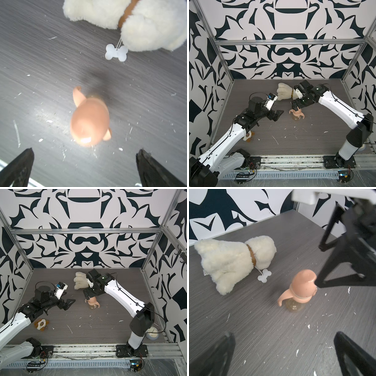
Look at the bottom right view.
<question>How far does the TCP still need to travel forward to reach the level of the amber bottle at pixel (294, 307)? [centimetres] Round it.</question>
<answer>20 centimetres</answer>
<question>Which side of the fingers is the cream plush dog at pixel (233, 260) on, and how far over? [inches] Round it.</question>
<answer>left by 5 inches</answer>
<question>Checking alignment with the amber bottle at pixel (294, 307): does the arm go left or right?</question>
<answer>right</answer>
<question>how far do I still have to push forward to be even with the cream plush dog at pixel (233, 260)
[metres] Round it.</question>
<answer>0.22 metres</answer>
